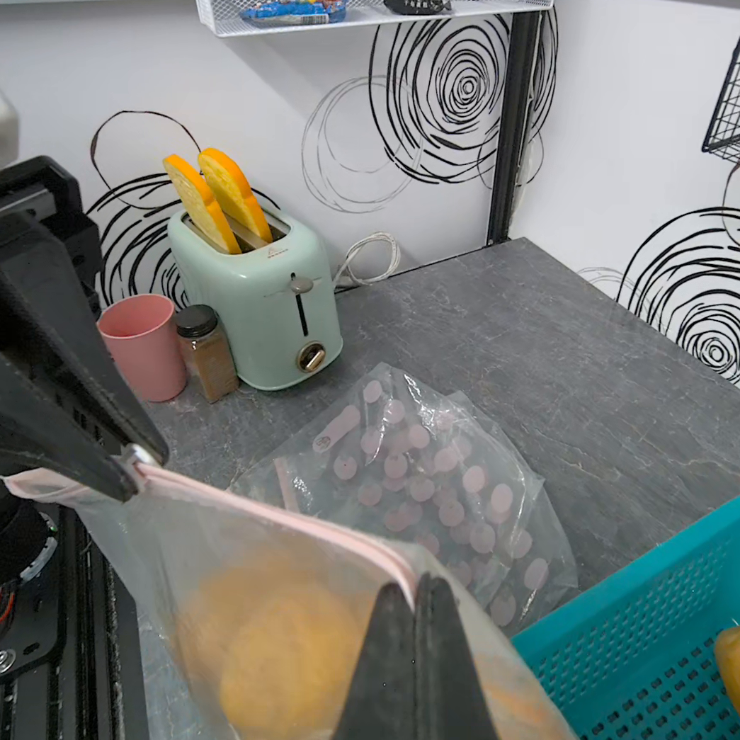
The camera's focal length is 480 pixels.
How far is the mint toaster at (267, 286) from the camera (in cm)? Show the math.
True size ≈ 13.4 cm
Opposite edges: (212, 306), (329, 265)
Size in pixels = √((329 - 212)² + (306 - 265)²) = 124 px
Distance from the camera = focal length × true size / size in pixels = 480 × 13.4 / 124 = 51.9 cm
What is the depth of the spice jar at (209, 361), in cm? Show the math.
True size ≈ 10.8 cm
Opposite edges: (190, 306), (221, 397)
Size in pixels = √((221 - 190)² + (397 - 306)²) = 96 px
Distance from the camera = focal length × true size / size in pixels = 480 × 10.8 / 96 = 54.0 cm
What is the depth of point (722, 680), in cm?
35.6
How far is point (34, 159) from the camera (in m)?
0.168
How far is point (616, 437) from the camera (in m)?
0.546
